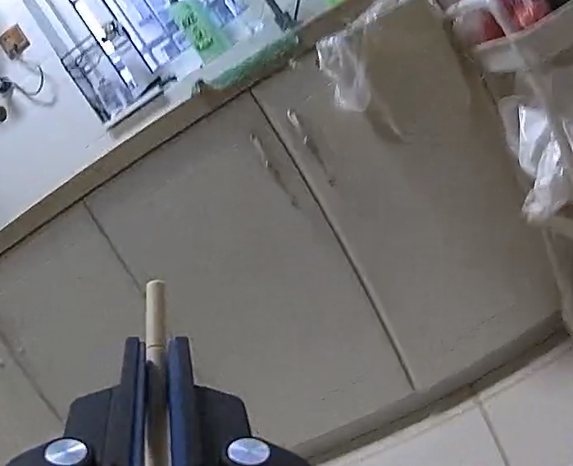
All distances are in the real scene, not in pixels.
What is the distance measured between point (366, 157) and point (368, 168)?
0.018 metres

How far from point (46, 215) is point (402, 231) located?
0.633 m

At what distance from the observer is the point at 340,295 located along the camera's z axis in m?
0.853

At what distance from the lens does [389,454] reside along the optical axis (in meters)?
0.854

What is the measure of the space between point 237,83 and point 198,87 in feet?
0.205

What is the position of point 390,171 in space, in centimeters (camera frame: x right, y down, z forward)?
(16.6, -9.5, 78.0)

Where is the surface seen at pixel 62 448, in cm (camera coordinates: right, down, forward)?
(-3.5, 3.6, 7.3)

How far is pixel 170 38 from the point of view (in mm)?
1290

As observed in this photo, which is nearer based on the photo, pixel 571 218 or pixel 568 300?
pixel 571 218

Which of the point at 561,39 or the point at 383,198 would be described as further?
the point at 383,198

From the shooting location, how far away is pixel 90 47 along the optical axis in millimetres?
1264

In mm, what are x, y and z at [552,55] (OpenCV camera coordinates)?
(330, -202, 518)

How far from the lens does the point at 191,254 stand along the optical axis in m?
0.854

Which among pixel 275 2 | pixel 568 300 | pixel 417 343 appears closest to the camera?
pixel 568 300

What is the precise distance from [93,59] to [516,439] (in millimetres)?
1340

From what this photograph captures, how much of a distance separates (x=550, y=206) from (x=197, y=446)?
0.650m

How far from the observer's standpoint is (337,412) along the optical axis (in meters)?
0.913

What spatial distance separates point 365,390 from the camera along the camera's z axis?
35.35 inches

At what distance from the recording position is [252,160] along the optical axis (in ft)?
2.627

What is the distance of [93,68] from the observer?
127.4 cm

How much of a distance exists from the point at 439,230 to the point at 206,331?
0.444m

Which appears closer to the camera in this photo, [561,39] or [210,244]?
[561,39]

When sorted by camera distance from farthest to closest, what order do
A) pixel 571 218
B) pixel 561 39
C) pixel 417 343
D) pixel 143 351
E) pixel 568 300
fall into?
pixel 417 343 > pixel 568 300 > pixel 571 218 > pixel 561 39 > pixel 143 351
